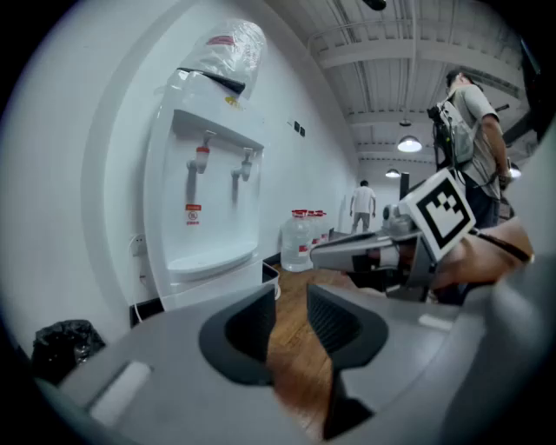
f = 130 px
**Question:** Depth to point [307, 181], please.
**Answer:** 1.39m

**Question:** Point [372, 165] and point [307, 180]: which one is nearer to the camera?
**Answer:** point [307, 180]

**Question:** Tell me if point [175, 131] is farther away than point [248, 118]. Yes or no?
**Answer:** no

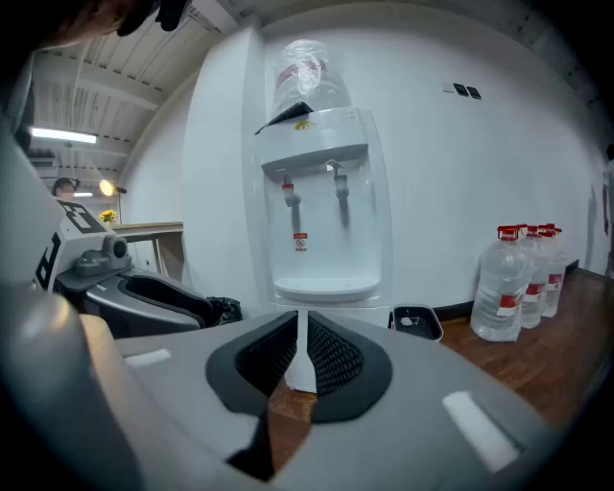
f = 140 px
**Question:** Depth to point [254, 275], please.
**Answer:** 0.58m

**Question:** Point [303, 250] and point [428, 272]: which one is nearer to the camera?
**Answer:** point [303, 250]

**Question:** Tell me if point [359, 210] is farther away than point [209, 183]. Yes or no?
**Answer:** no

